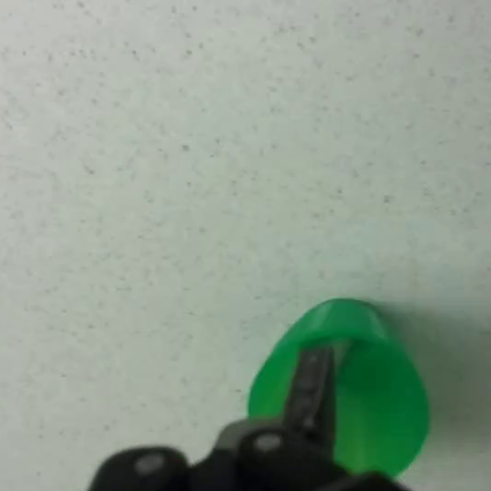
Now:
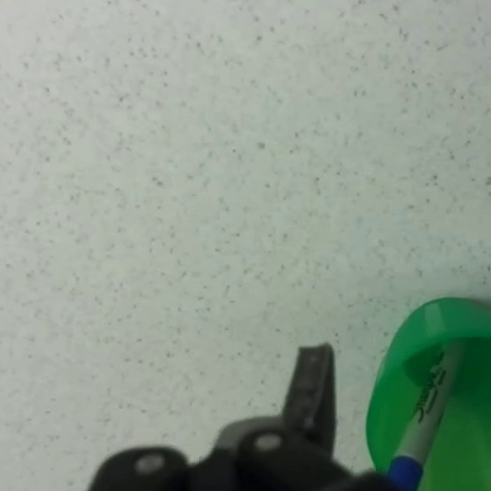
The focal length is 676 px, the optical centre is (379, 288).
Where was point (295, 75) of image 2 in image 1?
[219, 88]
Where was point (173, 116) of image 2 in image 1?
[107, 114]
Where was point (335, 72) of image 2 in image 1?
[255, 89]
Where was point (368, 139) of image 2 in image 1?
[281, 151]
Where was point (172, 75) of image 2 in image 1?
[108, 78]
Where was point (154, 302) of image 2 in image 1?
[79, 278]
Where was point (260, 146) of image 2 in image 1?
[184, 148]
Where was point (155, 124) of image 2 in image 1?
[90, 119]
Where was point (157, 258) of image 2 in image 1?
[84, 238]
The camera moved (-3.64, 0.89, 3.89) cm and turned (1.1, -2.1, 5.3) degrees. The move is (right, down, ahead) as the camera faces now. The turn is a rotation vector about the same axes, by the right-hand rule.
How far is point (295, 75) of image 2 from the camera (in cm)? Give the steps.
Same point in image 1: (219, 88)
Lens distortion: small
Corrected for the turn = (219, 88) rotated by (-1.1, 2.1, -5.3) degrees = (229, 118)
Shift in x = 229 − 295 = -66 px
Pixels from centre = 229 − 379 = -150 px
Depth = (focal length × move right − pixels from centre × move ahead) / shift = (676 × (-3.64) − (-150) × 3.89) / (-66) = (-2460.64 − (-583.5)) / (-66) = -1877.14 / (-66) = 28.4 cm
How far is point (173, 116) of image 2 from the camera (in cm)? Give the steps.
Same point in image 1: (107, 114)
Lens distortion: small
Corrected for the turn = (107, 114) rotated by (-1.1, 2.1, -5.3) degrees = (123, 154)
Shift in x = 123 − 173 = -50 px
Pixels from centre = 123 − 379 = -256 px
Depth = (focal length × move right − pixels from centre × move ahead) / shift = (676 × (-3.64) − (-256) × 3.89) / (-50) = (-2460.64 − (-995.84)) / (-50) = -1464.8 / (-50) = 29.3 cm
